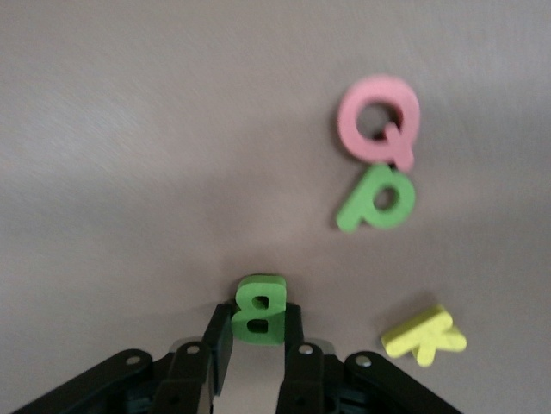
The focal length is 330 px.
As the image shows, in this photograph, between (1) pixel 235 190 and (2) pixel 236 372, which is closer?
(1) pixel 235 190

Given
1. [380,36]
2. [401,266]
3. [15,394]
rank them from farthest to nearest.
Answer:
[15,394] > [401,266] > [380,36]

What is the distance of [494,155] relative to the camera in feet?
0.46

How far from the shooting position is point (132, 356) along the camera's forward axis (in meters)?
0.11

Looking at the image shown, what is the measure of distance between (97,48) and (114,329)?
0.418 ft

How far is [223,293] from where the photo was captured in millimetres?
157

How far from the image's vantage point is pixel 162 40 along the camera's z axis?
0.438 feet

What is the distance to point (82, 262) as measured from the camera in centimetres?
15.6

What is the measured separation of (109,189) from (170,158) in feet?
0.10

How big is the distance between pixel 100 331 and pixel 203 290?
58 millimetres

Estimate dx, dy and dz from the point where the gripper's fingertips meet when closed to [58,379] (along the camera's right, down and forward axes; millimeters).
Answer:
(-103, 25, 6)

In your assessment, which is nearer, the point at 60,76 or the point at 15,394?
the point at 60,76

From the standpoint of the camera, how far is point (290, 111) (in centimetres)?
13.8

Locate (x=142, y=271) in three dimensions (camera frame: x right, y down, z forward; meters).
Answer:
(-0.064, 0.028, 0.156)

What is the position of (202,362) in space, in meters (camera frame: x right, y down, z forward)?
(-0.025, 0.050, 0.110)

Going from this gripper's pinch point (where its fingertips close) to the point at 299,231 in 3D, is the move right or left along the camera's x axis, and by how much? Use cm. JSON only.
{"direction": "right", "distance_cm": 2.0}

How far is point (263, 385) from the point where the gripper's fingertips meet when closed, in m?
0.03

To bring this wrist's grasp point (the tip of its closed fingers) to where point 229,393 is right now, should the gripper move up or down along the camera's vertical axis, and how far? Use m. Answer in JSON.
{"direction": "down", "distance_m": 0.031}

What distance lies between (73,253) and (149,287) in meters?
0.04

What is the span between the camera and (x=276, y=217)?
5.84 inches

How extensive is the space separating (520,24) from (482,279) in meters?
0.11

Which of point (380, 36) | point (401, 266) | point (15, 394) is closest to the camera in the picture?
point (380, 36)

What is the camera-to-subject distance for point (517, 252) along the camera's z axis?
14.9 cm

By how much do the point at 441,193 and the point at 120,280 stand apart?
0.15 m

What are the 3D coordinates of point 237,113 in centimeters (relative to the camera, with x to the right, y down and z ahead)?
(-1.7, -4.0, 13.9)

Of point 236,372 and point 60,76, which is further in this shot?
point 236,372

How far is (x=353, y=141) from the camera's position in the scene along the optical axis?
0.13m
